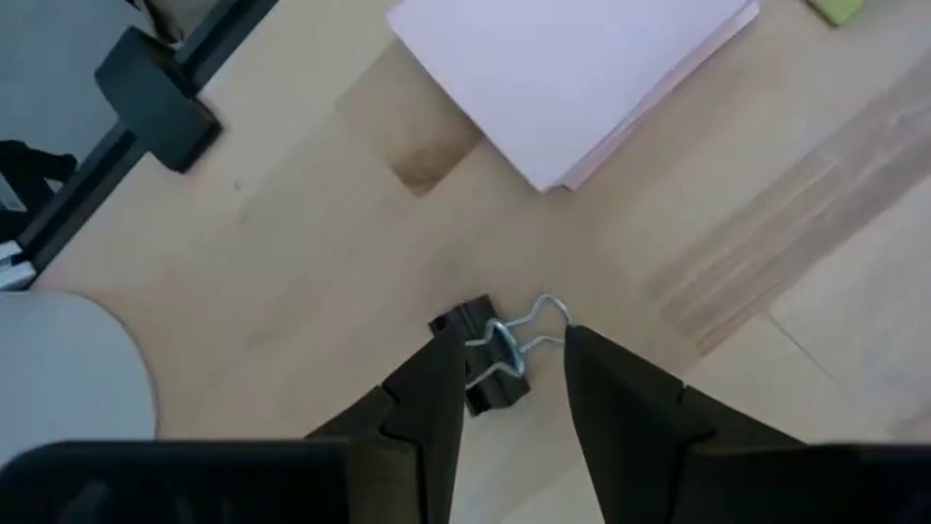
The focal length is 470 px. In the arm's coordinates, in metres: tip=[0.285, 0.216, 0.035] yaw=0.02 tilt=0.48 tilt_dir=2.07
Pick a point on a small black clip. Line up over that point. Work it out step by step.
Small black clip: pixel (480, 366)
Where the gripper would land: (532, 330)
Gap right in the image ≈ -0.015 m
Gap up in the image ≈ -0.011 m
Image right, in the arm's axes = (cos(yaw), sin(yaw)) = (cos(0.02), sin(0.02)) = (1.000, 0.020)
Image up, in the arm's axes = (-sin(yaw), cos(yaw)) = (-0.020, 1.000)
Move = gap right · image right + gap up · image up = -0.015 · (1.000, 0.020) + (-0.011) · (-0.020, 1.000) = (-0.015, -0.011) m
Goal = tip + move = (0.285, 0.216) + (-0.015, -0.011) = (0.270, 0.205) m
Distance to move = √((-0.015)² + (-0.011)²) = 0.019 m
Already lined up (within 0.02 m)? 0.019 < 0.02, so yes
